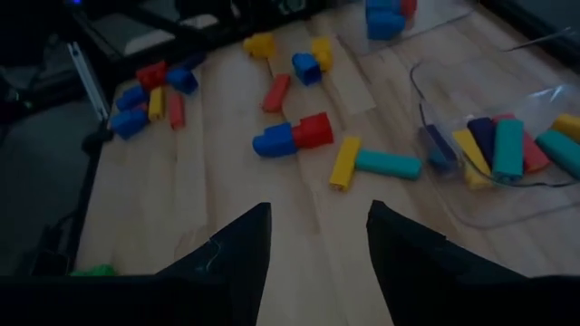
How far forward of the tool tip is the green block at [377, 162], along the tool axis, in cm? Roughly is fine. about 24 cm
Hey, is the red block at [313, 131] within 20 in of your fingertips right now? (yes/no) yes
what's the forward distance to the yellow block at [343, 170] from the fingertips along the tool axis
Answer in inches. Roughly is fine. about 10 in
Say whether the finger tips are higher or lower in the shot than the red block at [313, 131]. lower
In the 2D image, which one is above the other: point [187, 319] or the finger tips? the finger tips
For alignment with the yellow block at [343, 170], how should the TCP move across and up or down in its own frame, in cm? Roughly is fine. right: 5 cm; down: 8 cm
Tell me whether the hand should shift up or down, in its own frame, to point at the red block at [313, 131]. down
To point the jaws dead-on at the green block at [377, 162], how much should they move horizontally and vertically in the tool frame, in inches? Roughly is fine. right: 4 in; down: 3 in
